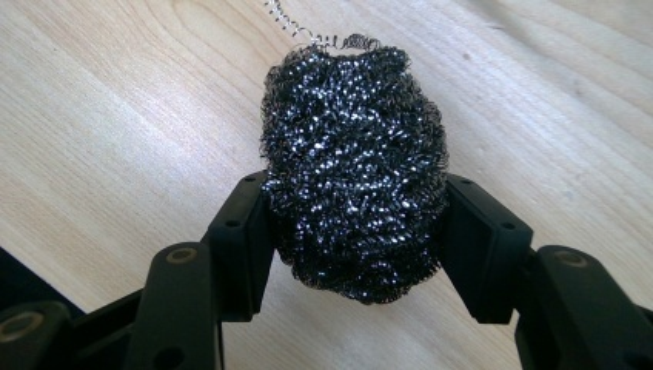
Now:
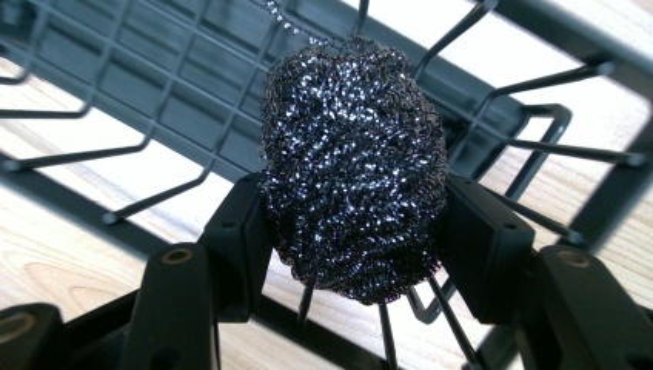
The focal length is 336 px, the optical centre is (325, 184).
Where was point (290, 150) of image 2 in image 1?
moved
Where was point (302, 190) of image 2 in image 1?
moved
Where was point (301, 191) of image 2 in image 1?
moved
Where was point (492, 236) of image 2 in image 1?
on the gripper
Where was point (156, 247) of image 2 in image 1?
on the gripper
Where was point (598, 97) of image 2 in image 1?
out of view
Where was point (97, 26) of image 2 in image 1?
out of view
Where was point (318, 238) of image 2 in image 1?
moved
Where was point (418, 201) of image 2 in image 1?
on the gripper
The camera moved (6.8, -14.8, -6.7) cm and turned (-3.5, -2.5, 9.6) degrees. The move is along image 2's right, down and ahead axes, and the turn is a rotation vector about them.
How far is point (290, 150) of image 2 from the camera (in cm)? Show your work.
In image 1: it moved, so can't triangulate
Estimated depth ≈ 7.3 cm
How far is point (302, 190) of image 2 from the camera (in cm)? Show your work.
In image 1: it moved, so can't triangulate
Estimated depth ≈ 7.3 cm
